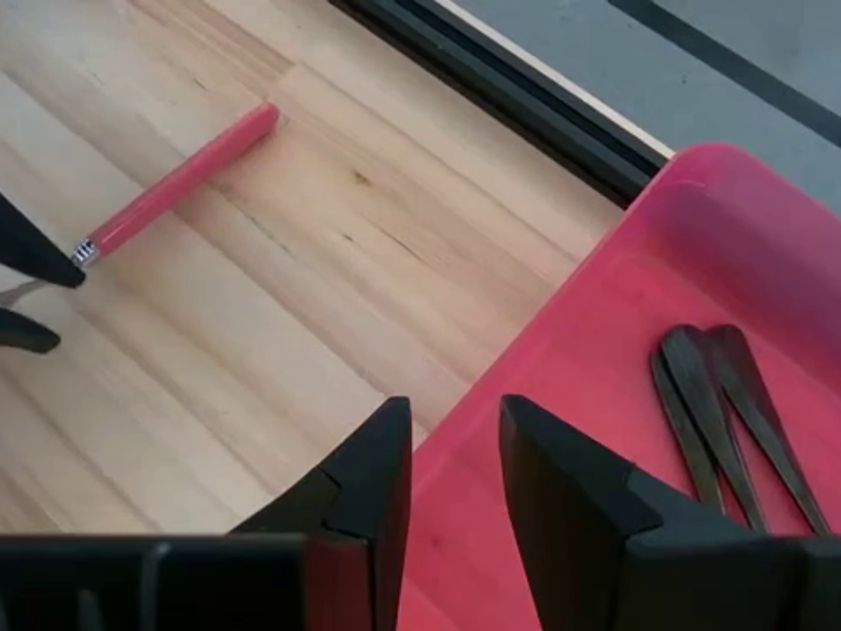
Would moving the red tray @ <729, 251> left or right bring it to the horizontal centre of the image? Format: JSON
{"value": "left"}
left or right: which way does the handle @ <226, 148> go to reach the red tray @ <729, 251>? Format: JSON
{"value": "right"}
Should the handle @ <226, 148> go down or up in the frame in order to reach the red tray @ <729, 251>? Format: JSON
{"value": "down"}
